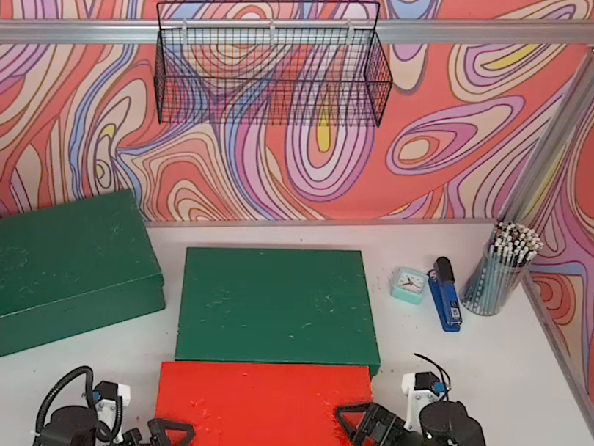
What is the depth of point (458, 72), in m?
1.002
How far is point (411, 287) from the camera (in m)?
1.082
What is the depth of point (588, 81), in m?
0.968
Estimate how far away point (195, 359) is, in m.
0.867
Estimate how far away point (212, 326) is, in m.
0.910
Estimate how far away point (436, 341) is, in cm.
104.7
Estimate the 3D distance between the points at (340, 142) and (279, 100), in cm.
16.7
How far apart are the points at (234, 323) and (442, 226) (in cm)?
64.8
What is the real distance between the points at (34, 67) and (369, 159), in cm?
68.7
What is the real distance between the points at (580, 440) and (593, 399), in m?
0.104
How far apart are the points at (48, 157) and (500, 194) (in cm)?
99.9
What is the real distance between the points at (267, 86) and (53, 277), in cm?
53.6
